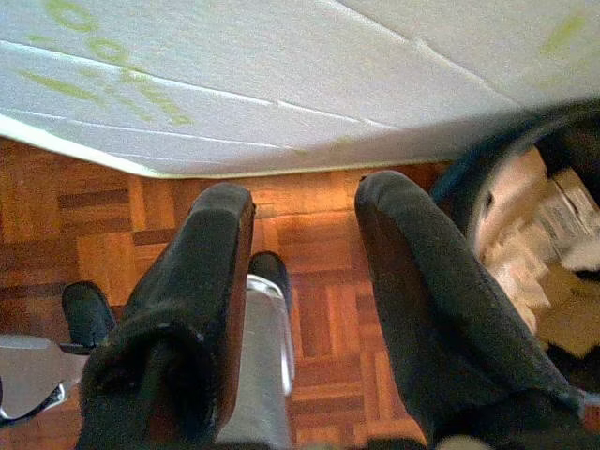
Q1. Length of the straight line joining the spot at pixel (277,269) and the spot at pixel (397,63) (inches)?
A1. 16.2 inches

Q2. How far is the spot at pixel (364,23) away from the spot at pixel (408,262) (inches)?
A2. 5.5 inches

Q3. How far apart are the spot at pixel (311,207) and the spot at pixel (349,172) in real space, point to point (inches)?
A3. 3.4 inches

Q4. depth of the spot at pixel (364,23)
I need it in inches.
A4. 6.6 inches

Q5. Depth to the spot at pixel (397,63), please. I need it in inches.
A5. 8.5 inches

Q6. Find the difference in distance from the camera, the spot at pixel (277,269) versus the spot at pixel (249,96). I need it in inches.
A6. 13.5 inches

